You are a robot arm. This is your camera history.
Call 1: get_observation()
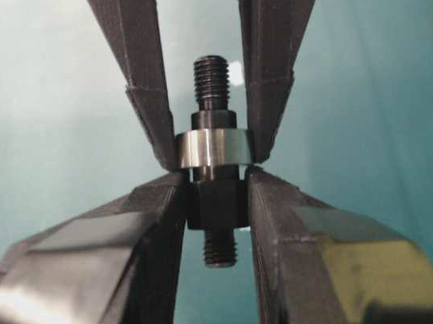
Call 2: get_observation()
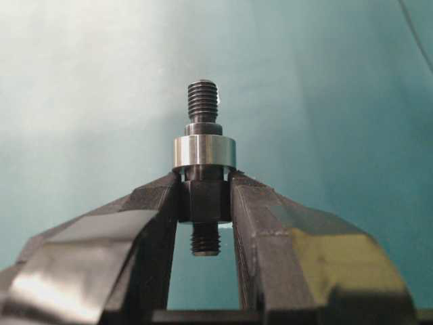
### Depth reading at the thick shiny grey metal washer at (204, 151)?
6.1 inches

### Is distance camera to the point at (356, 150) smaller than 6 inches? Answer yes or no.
No

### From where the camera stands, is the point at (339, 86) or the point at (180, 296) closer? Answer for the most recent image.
The point at (180, 296)

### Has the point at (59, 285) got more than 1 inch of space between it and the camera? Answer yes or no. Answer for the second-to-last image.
Yes

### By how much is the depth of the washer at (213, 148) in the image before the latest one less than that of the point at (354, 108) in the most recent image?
4.6 inches

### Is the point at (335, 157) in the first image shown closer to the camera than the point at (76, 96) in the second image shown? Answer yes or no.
Yes

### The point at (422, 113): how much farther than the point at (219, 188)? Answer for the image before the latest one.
4.2 inches

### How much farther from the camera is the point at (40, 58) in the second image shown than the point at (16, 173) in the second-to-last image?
1.8 inches

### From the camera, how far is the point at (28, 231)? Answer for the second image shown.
10.1 inches

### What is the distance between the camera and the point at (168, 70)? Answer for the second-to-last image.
11.7 inches

